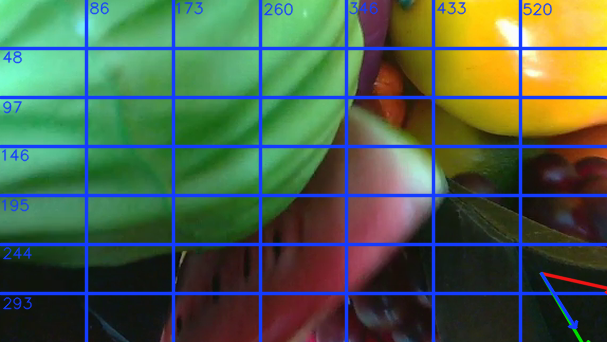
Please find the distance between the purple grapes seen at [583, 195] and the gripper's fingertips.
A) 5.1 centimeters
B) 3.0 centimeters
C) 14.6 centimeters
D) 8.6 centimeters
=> D
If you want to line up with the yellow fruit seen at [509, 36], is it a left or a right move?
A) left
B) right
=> B
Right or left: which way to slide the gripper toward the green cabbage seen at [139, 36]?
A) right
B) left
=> B
